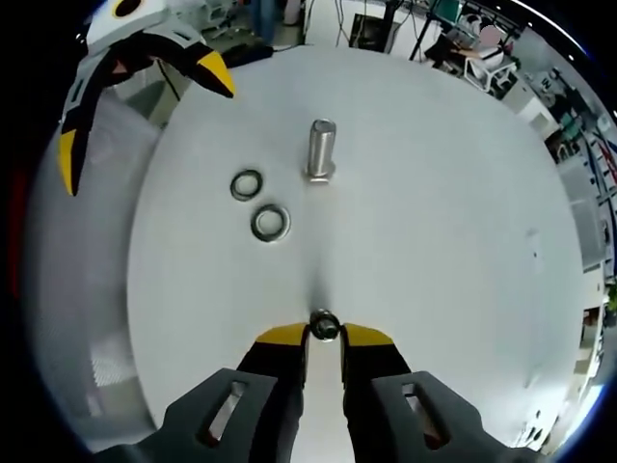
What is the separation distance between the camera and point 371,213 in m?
0.19

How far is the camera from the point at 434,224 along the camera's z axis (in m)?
0.19

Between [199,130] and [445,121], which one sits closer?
[199,130]

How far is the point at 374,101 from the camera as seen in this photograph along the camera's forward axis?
24.1 cm

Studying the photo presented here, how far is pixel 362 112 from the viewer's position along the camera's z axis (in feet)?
0.76

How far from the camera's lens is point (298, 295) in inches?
6.41

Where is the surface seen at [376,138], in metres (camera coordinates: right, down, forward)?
(0.071, -0.116, 0.218)

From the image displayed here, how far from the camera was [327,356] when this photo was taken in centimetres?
14.9

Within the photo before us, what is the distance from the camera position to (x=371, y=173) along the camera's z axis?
0.662 feet

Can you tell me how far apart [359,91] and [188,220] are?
0.29 meters

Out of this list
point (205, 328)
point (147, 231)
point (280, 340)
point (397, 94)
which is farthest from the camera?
point (397, 94)

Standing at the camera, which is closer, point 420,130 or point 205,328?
point 205,328

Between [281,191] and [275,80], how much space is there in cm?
20.8

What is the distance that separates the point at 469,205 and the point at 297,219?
212 millimetres

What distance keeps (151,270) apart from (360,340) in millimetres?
204

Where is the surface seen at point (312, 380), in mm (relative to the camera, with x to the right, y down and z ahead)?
(-3, 123, 141)

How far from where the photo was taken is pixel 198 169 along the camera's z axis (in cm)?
19.2
